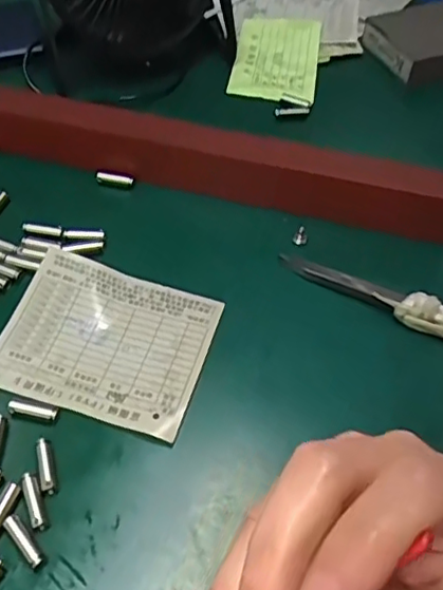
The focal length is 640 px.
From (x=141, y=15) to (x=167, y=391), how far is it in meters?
0.297

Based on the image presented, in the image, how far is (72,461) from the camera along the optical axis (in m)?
0.307

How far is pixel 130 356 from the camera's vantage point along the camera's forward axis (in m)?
0.345

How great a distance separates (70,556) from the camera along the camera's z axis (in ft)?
0.932

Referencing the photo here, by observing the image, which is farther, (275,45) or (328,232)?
(275,45)

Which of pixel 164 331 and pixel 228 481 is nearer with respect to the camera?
pixel 228 481

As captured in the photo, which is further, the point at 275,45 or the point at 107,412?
the point at 275,45

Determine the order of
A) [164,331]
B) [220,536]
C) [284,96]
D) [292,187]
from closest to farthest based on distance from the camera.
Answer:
[220,536] < [164,331] < [292,187] < [284,96]

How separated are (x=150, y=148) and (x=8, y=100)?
0.351 ft

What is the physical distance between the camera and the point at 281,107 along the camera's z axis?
0.474 m

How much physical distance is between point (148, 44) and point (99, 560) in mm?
374

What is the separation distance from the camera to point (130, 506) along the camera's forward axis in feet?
0.974

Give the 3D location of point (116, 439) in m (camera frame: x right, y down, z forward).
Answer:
(-0.051, 0.070, 0.314)

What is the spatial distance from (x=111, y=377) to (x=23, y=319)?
0.062 metres

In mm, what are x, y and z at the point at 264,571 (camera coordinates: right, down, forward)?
(10, 66, 158)

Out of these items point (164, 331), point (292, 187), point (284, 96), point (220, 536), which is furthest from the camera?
point (284, 96)

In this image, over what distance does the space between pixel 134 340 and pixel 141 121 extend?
0.479ft

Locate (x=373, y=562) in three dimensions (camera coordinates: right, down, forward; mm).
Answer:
(33, 58, 147)

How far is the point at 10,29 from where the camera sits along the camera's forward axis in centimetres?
57.8

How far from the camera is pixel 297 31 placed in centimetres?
52.7

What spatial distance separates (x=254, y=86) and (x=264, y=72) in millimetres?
15

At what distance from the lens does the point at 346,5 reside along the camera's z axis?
1.823 ft

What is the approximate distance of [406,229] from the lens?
402 millimetres
